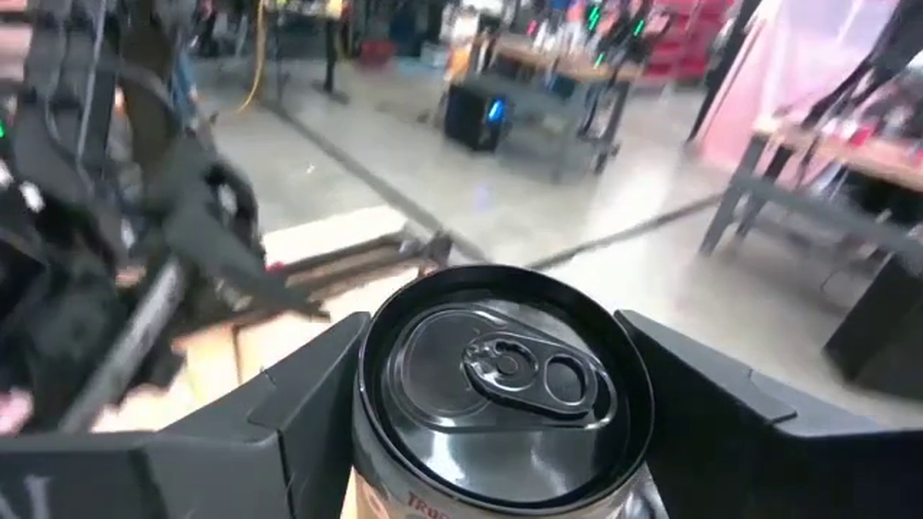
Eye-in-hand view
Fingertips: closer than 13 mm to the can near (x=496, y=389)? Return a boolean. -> false
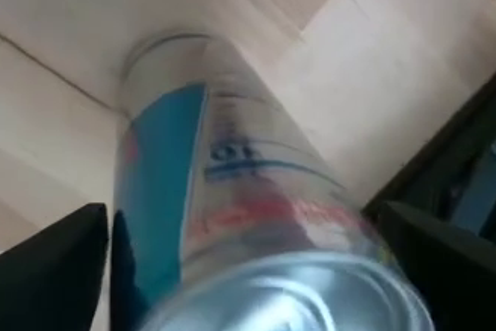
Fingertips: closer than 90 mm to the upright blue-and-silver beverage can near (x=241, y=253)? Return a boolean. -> true
